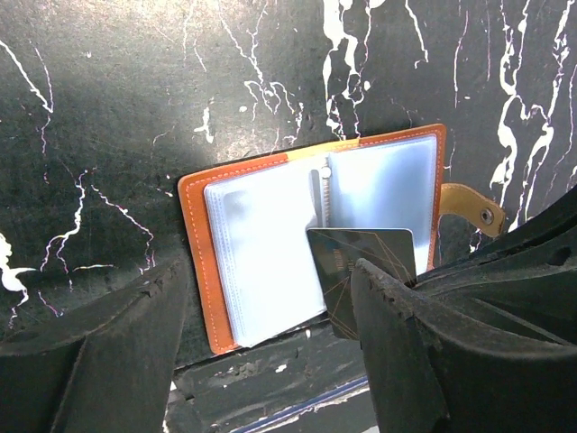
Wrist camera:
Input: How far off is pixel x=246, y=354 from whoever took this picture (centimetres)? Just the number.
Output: 23.9
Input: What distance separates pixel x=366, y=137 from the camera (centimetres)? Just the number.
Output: 21.4
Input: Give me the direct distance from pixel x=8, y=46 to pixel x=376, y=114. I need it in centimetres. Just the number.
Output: 17.3
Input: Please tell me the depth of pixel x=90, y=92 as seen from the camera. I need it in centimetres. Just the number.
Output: 15.3
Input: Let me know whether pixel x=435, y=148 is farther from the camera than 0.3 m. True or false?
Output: false
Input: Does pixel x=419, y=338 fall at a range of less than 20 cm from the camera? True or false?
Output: true
